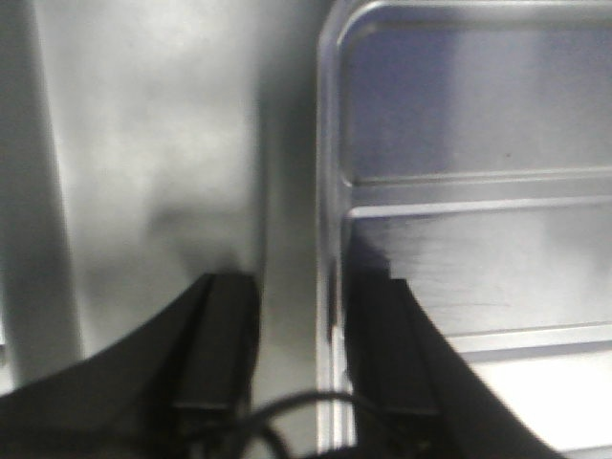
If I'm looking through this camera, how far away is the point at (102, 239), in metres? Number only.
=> 0.125
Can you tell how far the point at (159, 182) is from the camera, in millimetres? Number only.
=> 122
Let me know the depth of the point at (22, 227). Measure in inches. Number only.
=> 4.5
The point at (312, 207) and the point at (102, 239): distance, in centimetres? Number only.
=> 5.6
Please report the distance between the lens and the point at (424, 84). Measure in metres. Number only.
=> 0.119
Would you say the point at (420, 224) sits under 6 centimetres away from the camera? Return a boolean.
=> false
